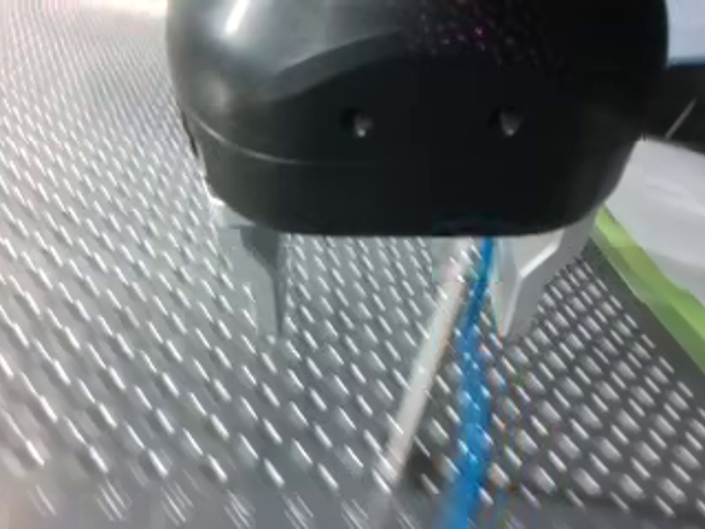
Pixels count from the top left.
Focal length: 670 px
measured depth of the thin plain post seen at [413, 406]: 0.238 m
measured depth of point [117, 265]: 0.321 m
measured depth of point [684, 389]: 0.351 m
